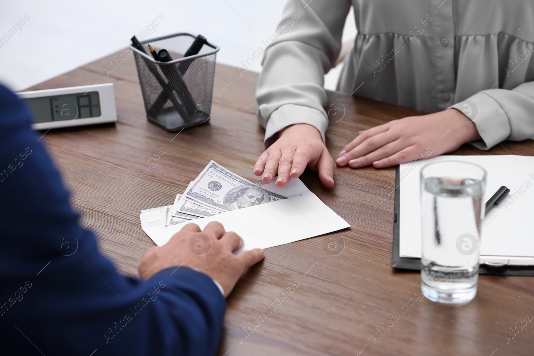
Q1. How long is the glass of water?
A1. 12 cm.

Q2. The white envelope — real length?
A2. 20 cm.

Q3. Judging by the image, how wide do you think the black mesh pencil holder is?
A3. 9 cm.

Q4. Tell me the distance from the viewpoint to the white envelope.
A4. 70 cm.

